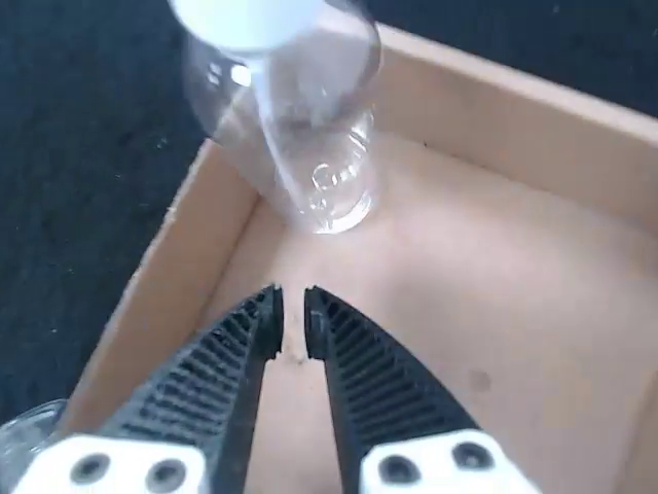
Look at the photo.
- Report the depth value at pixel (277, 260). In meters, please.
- 0.176 meters, roughly.
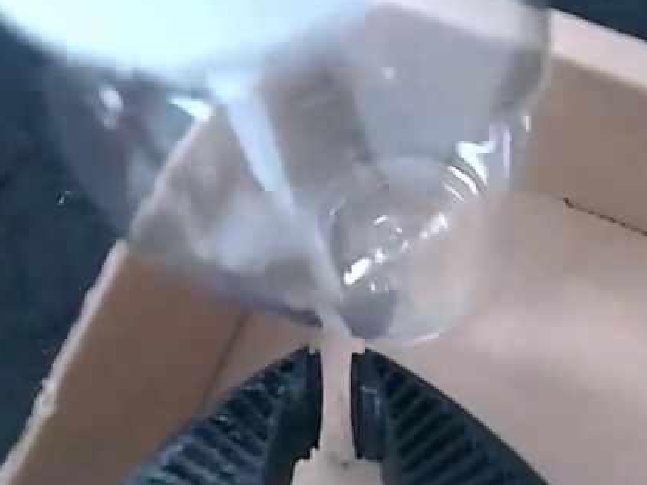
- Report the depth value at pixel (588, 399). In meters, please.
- 0.129 meters, roughly.
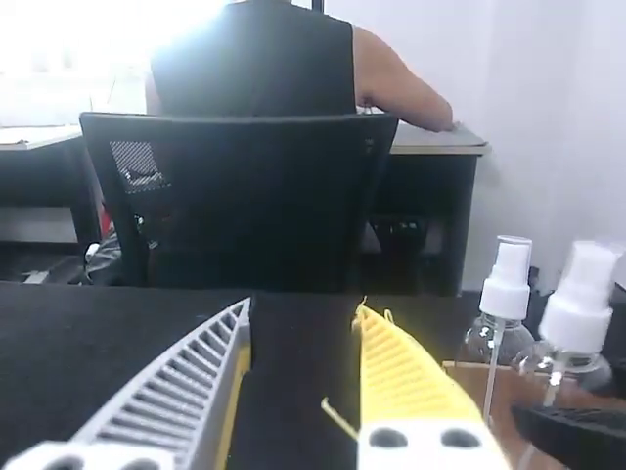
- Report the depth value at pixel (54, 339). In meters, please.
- 0.393 meters, roughly.
